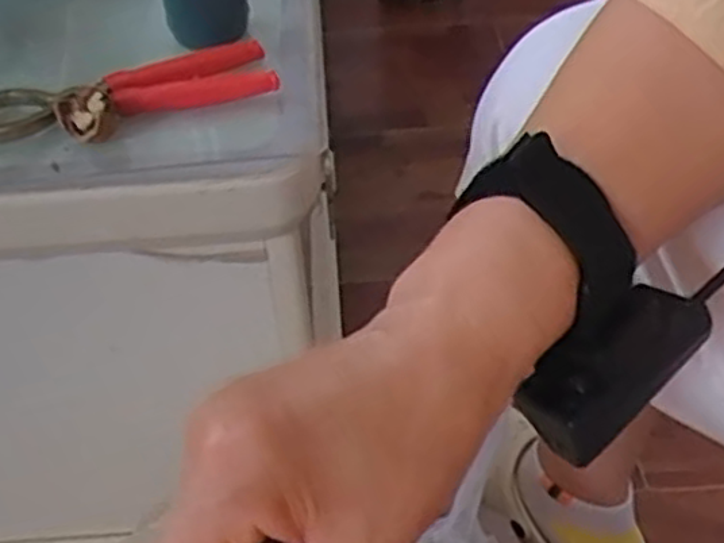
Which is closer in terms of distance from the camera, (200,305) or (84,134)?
(84,134)

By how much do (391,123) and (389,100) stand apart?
0.052 metres

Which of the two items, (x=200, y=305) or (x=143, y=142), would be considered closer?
(x=143, y=142)

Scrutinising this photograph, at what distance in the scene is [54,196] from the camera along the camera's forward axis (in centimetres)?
38.3

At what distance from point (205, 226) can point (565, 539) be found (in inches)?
16.17

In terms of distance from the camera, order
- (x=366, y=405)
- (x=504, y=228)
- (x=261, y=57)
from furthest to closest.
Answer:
1. (x=261, y=57)
2. (x=504, y=228)
3. (x=366, y=405)

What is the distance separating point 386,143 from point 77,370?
76.1 cm

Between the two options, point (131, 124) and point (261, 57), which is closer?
point (131, 124)

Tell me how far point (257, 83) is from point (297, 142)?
4.6 centimetres

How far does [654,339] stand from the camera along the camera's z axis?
285 mm

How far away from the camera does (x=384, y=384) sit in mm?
235

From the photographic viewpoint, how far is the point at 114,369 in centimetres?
49.5

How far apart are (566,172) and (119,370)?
12.89 inches

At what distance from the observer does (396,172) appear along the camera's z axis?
1.144 meters

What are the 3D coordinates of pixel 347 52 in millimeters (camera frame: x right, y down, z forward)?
(-23, -356, 1324)

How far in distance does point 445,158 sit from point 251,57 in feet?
2.460

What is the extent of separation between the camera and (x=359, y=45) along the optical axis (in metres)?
1.341

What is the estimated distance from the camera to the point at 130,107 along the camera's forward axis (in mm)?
408

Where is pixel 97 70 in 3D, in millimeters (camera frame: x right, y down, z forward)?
(-192, -146, 590)

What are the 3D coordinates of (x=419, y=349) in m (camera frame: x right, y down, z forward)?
(0.017, 0.023, 0.242)

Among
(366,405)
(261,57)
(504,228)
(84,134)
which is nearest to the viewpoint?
(366,405)

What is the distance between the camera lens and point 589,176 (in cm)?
27.4

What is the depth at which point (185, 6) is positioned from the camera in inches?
17.46
